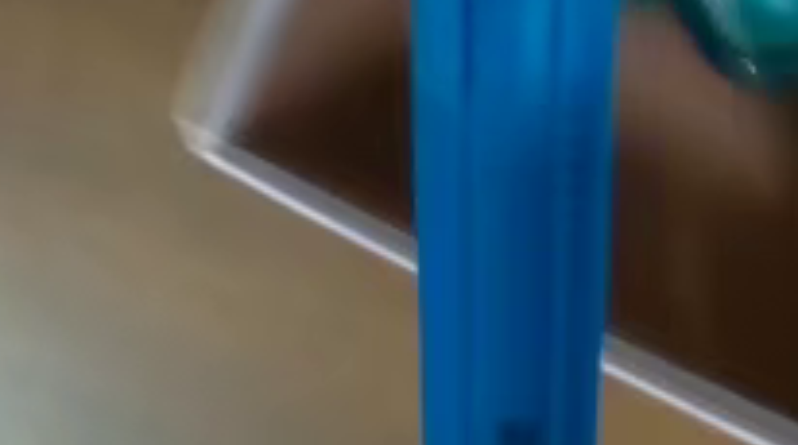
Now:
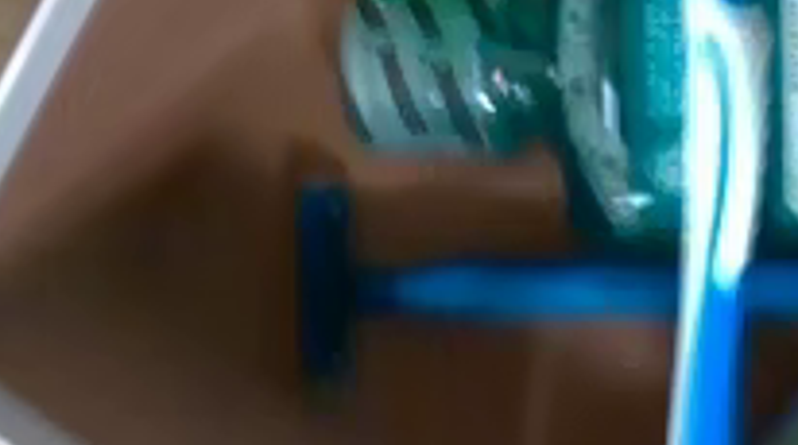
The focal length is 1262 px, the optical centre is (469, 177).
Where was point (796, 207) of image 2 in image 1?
out of view
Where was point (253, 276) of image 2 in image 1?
hidden
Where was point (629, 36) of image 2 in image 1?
out of view
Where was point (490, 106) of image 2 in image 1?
out of view
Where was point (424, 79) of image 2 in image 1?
out of view
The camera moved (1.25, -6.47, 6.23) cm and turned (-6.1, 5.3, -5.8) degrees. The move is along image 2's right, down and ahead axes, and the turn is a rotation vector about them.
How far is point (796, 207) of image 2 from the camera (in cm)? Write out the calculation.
In image 1: out of view, so can't triangulate
Depth ~ 22.6 cm
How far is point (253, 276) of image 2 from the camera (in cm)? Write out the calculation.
In image 1: hidden, so can't triangulate
Depth ~ 27.0 cm
